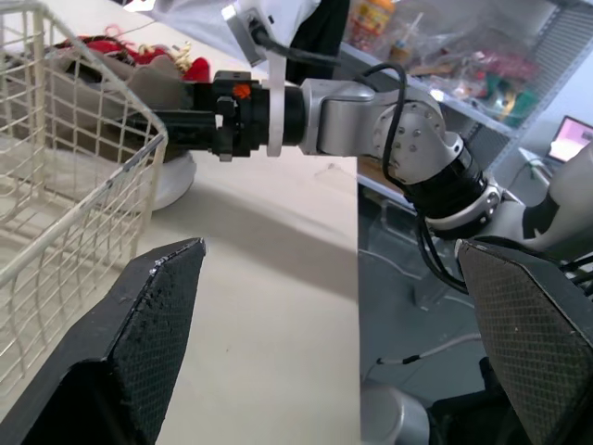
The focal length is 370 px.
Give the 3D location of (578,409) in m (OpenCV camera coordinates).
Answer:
(0.048, 0.032, 0.061)

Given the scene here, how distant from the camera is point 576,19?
1.198m

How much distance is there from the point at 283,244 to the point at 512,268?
26.7 cm

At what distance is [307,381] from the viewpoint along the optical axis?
241mm

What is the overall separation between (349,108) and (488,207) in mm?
152

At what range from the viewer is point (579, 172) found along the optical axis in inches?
10.28

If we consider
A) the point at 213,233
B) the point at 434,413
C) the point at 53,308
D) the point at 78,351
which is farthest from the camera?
the point at 434,413

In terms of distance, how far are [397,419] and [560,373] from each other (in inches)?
13.88

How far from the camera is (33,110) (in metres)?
0.205

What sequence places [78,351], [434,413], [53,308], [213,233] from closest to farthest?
1. [78,351]
2. [53,308]
3. [213,233]
4. [434,413]

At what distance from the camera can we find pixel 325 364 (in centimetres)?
25.8

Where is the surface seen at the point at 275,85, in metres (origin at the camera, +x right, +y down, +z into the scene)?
(-0.017, -0.099, 0.272)

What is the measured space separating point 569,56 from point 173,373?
5.121 ft

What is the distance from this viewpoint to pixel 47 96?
22.8cm

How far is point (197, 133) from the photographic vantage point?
25.7 centimetres

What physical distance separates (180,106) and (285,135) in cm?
8.3

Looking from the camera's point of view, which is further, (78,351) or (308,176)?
(308,176)

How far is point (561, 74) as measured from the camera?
47.93 inches

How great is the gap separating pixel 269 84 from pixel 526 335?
0.249 meters

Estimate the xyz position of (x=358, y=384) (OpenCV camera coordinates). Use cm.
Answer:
(4.2, 11.7, 25.7)

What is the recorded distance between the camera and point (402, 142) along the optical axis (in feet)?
0.949

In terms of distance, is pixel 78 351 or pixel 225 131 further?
pixel 225 131

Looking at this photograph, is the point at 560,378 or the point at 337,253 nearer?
the point at 560,378
